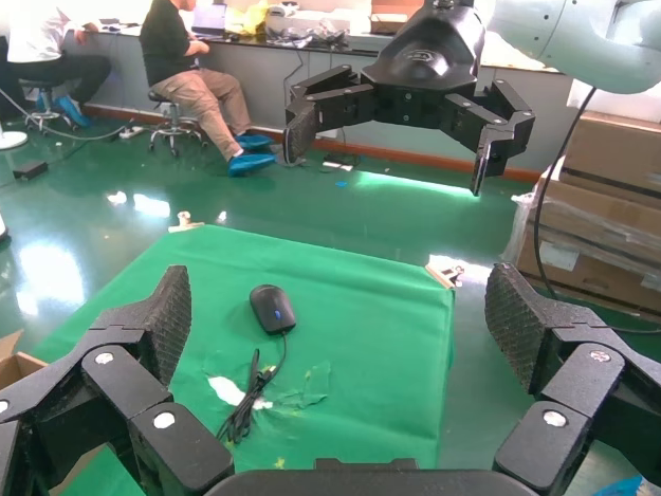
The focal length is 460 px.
Am I right that the point at <607, 134> is closer to the camera than the point at <551, 285>, or not? Answer yes or no. Yes
In terms of distance to the camera, which is greater: the point at <456, 402> or the point at <36, 110>? The point at <36, 110>
Check: the point at <204, 40> nearer than 20 feet to camera? Answer yes or no. Yes
distance camera the point at <551, 152> 9.8 feet
Estimate depth: the point at <420, 415>. 2.0 feet
If you measured straight from the point at <551, 152> to the point at <551, 285> with a ruler, what would you get? 4.2 feet
Please estimate how far the point at <607, 134> lies from the point at <420, 415>. 5.0 feet
